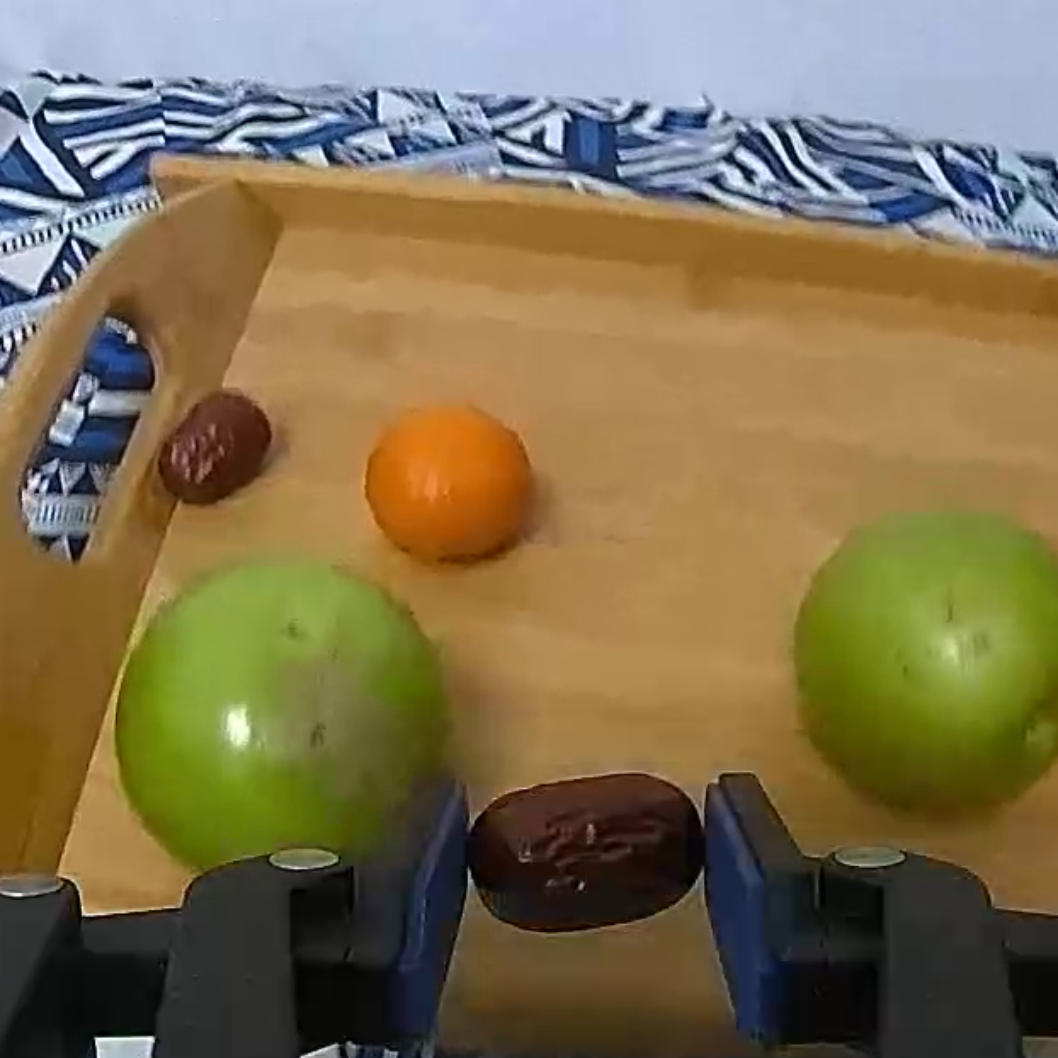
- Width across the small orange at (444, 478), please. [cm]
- 3.6 centimetres
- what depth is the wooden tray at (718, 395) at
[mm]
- 334 millimetres
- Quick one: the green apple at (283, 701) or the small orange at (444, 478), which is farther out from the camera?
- the small orange
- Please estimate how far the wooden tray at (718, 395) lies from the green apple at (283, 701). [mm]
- 180 millimetres
